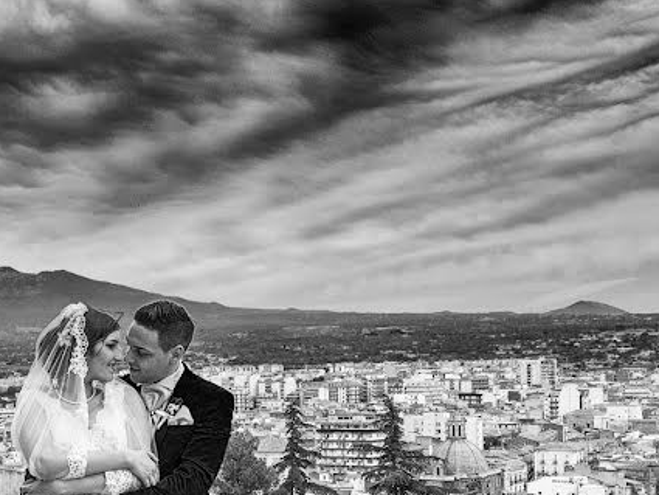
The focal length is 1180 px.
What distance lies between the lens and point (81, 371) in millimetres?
2767

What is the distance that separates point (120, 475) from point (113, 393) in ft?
0.67

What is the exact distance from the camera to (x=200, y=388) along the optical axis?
293 cm

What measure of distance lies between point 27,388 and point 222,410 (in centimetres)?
46

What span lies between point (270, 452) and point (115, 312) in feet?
229

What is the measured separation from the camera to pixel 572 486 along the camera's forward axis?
2413 inches

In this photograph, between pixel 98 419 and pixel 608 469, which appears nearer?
pixel 98 419

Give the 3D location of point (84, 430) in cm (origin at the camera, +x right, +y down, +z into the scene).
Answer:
(-55, 42, 275)

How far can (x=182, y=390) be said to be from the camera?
2925mm

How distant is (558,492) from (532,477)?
13.3m

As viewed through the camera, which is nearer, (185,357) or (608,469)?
(185,357)

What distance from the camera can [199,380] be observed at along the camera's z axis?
295cm

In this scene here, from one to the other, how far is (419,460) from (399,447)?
17270mm

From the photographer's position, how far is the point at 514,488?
69.4 meters

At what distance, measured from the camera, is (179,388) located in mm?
2929

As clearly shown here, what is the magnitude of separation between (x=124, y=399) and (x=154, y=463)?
17 cm

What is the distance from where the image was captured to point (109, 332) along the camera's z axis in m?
2.81

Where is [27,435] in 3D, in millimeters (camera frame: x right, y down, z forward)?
(-683, 425, 2759)

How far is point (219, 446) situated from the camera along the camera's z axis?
2.91 m

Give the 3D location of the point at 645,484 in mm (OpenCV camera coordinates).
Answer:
(17623, 13226, 65122)

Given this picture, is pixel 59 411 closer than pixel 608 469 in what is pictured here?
Yes
